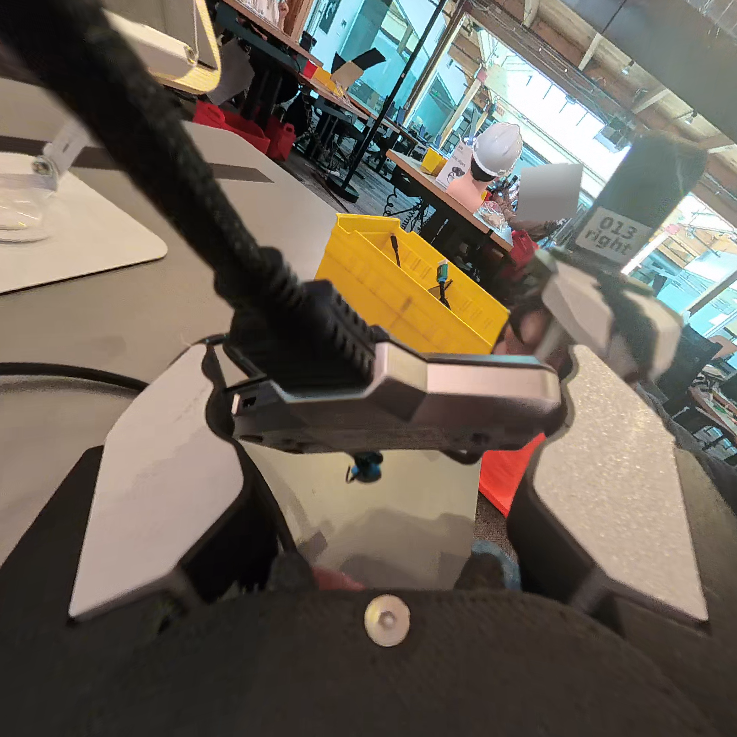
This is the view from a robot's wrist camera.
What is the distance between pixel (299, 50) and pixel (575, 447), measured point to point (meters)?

3.097 meters

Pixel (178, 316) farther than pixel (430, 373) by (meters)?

0.258 meters

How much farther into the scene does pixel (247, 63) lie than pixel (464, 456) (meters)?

2.791 meters

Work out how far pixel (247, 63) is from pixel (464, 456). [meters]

3.885 meters

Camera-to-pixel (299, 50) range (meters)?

2.352 meters

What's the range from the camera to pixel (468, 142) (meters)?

1.991 meters

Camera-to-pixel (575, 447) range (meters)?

0.077 meters

